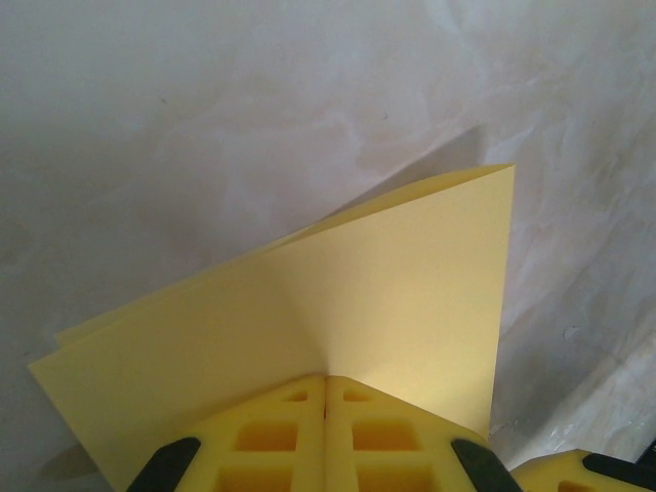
how about point x=320, y=208, is it farther than 0.05 m from the camera yes
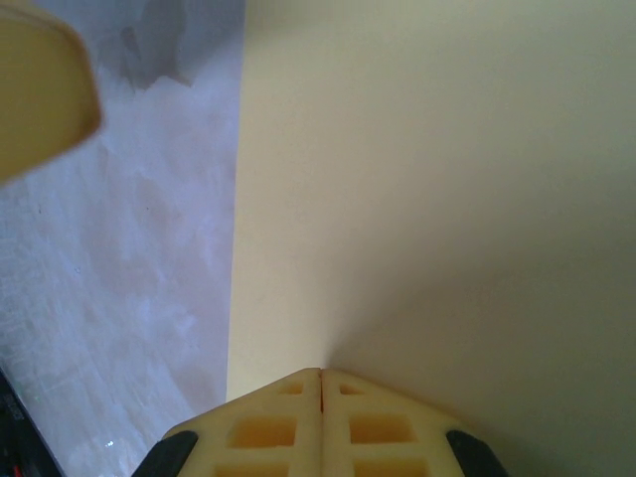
how about point x=154, y=350, is it farther than 0.1 m from the camera yes
